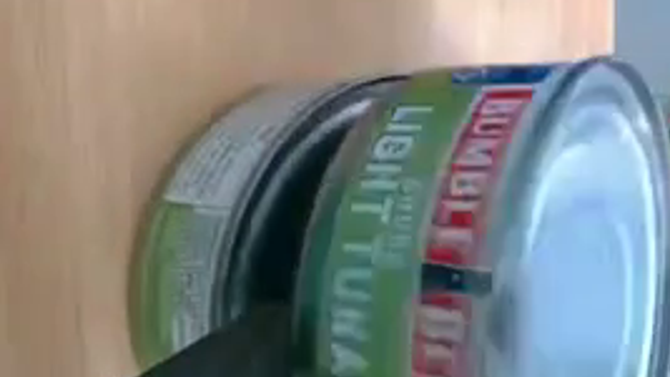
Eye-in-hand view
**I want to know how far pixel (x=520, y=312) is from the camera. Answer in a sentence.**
Its depth is about 10.6cm.

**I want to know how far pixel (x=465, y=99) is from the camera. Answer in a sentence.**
Its depth is about 12.2cm.

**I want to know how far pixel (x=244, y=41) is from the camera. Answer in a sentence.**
Its depth is about 17.0cm.

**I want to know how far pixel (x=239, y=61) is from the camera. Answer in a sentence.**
Its depth is about 16.9cm.

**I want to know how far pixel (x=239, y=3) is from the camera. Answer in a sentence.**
Its depth is about 16.9cm.

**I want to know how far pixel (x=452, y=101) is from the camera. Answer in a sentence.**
Its depth is about 12.3cm.

